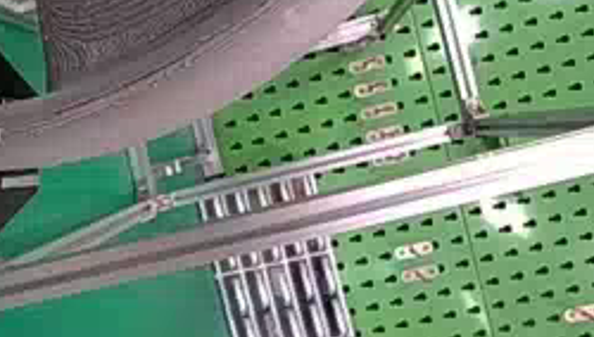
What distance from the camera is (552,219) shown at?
110.8 cm

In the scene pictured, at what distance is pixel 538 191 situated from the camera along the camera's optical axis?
1.10 m

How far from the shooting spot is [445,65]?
108.7 centimetres

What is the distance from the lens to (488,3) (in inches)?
42.43

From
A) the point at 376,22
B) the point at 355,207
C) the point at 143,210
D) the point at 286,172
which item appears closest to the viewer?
the point at 355,207

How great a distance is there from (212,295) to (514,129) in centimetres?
61.2

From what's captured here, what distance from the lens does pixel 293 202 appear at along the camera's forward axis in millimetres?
271

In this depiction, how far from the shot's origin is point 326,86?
109.3cm

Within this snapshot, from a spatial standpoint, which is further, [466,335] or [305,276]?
[466,335]

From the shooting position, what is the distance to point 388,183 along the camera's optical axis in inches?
10.51

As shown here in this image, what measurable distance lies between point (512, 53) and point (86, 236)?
0.95 m

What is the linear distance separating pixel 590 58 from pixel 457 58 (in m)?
0.60

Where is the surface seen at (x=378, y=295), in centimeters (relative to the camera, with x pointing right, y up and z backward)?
(16.9, -26.8, -112.2)

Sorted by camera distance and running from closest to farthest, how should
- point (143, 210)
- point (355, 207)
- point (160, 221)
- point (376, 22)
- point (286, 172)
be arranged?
1. point (355, 207)
2. point (143, 210)
3. point (286, 172)
4. point (160, 221)
5. point (376, 22)

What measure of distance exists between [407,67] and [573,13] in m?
0.35

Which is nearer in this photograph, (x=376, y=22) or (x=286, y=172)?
(x=286, y=172)

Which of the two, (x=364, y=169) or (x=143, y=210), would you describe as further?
(x=364, y=169)

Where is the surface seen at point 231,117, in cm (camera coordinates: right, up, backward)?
(-14.3, 11.1, -109.8)

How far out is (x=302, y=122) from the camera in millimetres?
1098

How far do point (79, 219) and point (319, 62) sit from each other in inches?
28.56

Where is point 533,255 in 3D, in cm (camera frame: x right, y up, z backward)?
(48.1, -17.7, -111.4)

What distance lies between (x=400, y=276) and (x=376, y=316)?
100 mm

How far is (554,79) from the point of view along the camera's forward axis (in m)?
1.09
